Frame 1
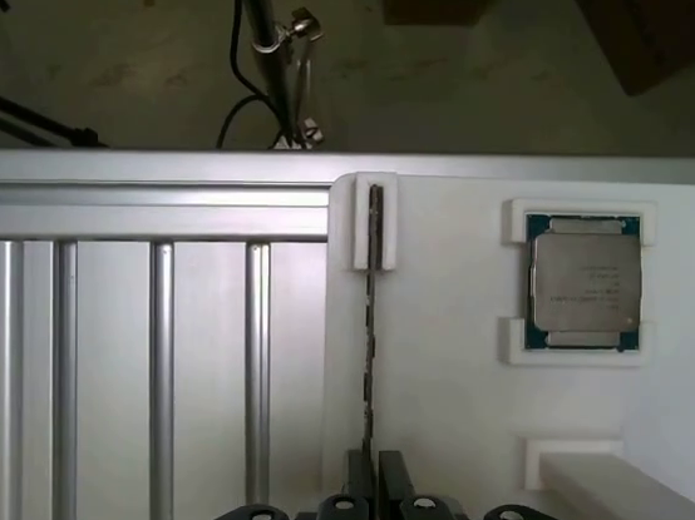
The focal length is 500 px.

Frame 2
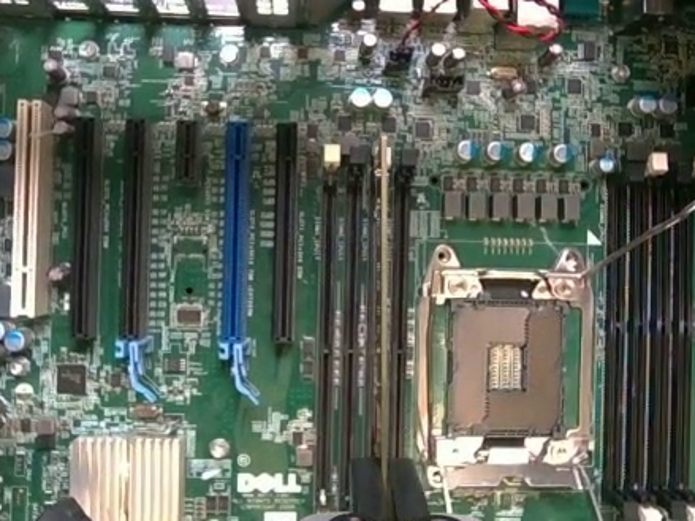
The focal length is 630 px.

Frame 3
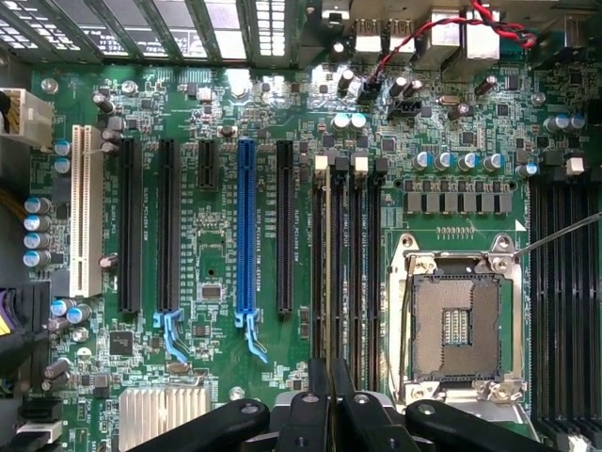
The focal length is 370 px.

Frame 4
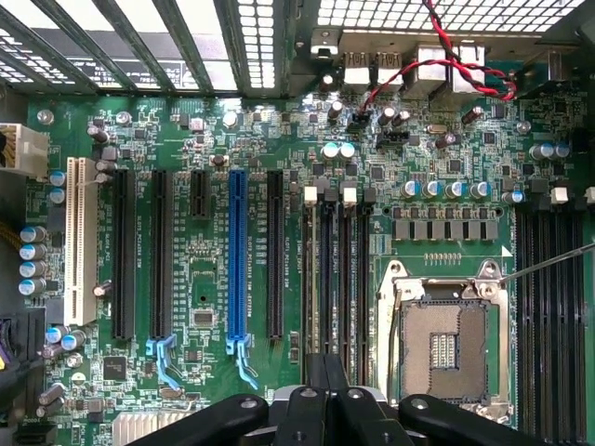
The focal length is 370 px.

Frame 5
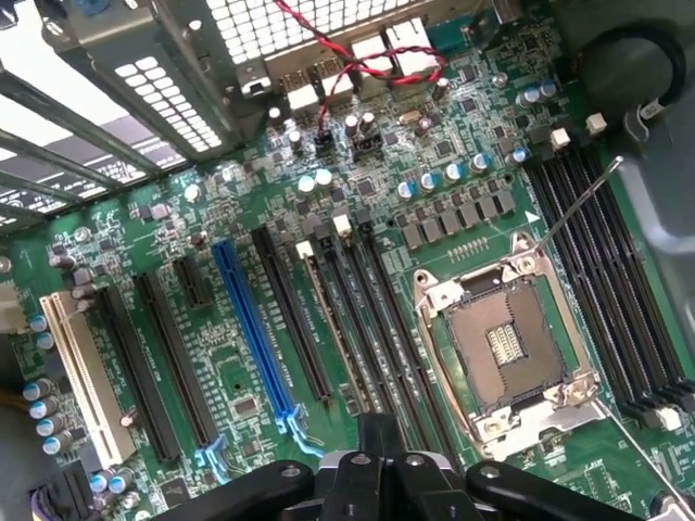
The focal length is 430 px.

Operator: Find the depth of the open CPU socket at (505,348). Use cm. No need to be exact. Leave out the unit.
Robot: 22
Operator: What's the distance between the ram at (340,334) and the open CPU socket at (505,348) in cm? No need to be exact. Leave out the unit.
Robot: 9
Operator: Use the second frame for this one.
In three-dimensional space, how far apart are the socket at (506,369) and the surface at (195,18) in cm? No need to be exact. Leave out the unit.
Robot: 20
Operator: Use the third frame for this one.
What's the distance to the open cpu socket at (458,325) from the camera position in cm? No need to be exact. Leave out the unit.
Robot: 21
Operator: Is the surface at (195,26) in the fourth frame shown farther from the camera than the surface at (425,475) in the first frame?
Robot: no
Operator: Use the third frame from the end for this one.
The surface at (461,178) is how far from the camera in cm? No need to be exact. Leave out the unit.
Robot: 21
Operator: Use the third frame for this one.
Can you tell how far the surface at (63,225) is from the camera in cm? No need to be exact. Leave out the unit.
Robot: 20
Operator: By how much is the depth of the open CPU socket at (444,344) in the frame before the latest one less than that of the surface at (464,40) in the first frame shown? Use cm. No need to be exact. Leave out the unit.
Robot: 89
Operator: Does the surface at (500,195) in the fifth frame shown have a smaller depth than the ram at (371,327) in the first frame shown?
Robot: no
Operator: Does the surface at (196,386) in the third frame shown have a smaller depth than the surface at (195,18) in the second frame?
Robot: yes
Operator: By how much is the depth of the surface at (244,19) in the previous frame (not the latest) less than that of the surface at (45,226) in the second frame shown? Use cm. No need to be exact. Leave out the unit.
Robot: 12
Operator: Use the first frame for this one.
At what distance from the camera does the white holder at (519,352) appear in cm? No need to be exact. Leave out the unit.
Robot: 19
